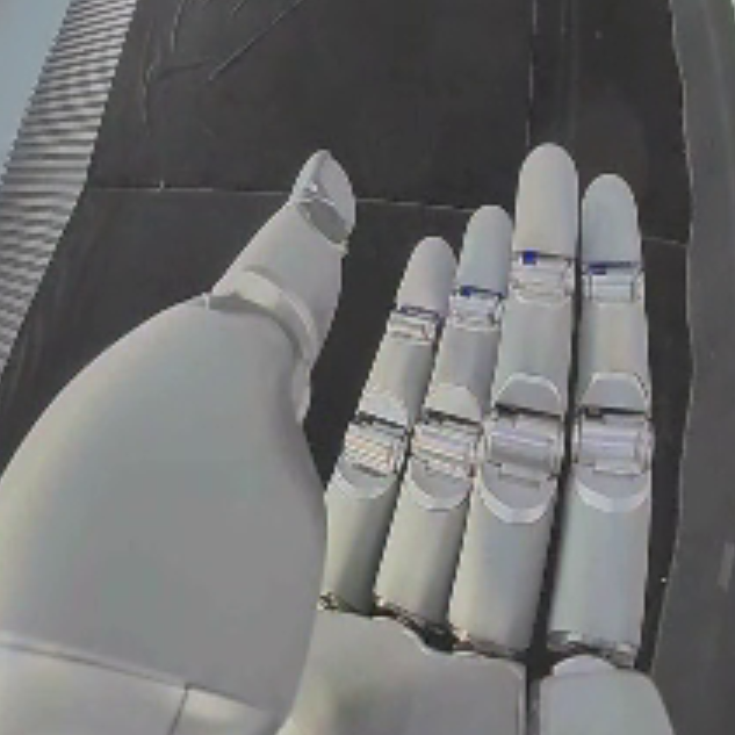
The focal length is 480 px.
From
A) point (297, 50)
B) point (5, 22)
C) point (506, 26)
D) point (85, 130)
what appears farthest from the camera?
point (5, 22)

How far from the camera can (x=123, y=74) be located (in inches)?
44.39

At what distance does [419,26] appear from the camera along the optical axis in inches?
32.49

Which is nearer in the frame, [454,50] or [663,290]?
[663,290]

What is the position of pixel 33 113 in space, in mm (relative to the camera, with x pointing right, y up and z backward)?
(-1169, 733, -1307)

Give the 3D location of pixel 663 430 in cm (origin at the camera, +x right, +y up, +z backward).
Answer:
(40.9, -7.1, -59.7)

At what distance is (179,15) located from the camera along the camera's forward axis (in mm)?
1081

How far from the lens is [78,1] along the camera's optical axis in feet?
4.41

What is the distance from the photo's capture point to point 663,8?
666 mm

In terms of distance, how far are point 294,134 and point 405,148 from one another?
0.772ft

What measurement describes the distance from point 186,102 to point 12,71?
45.36 inches

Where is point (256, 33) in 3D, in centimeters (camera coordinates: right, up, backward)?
(-24.0, 62.2, -96.8)

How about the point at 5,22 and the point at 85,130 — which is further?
the point at 5,22

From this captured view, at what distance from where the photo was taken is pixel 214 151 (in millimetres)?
947

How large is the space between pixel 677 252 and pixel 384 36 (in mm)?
610

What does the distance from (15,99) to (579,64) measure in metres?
1.91

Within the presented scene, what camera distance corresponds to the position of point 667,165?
641 millimetres

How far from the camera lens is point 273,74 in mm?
928

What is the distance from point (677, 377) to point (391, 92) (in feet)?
1.99

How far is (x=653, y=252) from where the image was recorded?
0.64 m

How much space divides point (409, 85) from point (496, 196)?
24.9 centimetres

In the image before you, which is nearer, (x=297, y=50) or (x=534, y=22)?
(x=534, y=22)

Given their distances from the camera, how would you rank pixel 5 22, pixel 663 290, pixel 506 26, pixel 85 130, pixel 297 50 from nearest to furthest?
pixel 663 290
pixel 506 26
pixel 297 50
pixel 85 130
pixel 5 22
